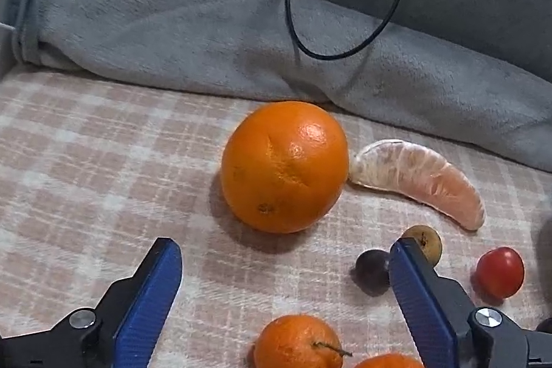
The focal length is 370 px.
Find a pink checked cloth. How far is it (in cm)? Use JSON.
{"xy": [49, 180], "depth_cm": 17.8}
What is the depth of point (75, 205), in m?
0.174
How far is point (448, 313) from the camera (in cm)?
7.1
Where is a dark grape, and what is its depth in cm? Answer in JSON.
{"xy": [371, 270], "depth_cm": 18.2}
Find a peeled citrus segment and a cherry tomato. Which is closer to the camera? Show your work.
Peeled citrus segment: pixel (417, 180), depth ≈ 24.4 cm
Cherry tomato: pixel (500, 272), depth ≈ 18.9 cm
Depths: 18.9 < 24.4
Closer to the camera: cherry tomato
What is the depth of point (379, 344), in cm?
16.6
